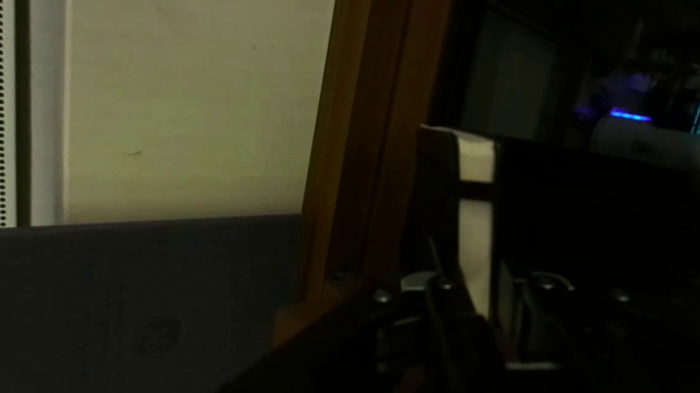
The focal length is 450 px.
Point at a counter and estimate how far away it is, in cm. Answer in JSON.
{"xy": [198, 110], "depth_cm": 25.4}
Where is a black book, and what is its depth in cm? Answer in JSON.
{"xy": [475, 245], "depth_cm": 14.8}
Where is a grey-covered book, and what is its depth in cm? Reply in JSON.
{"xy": [155, 286], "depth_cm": 25.9}
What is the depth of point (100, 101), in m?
0.22
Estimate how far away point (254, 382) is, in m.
0.09
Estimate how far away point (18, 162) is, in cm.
21.9
